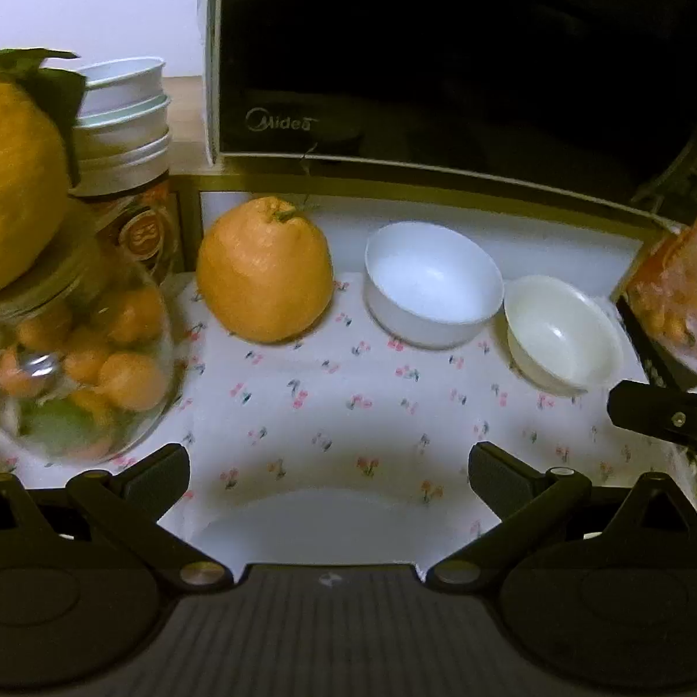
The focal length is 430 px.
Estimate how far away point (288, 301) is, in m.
0.27
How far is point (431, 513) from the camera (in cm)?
24.2
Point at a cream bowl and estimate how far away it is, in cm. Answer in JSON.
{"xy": [562, 332], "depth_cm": 34.3}
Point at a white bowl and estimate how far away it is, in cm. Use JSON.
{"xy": [434, 285], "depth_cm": 35.7}
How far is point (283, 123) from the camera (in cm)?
23.6
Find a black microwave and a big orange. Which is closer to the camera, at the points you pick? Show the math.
Black microwave: at (449, 67), depth ≈ 20.9 cm
Big orange: at (265, 271), depth ≈ 25.5 cm
Comparison: 20.9 < 25.5
Closer: black microwave
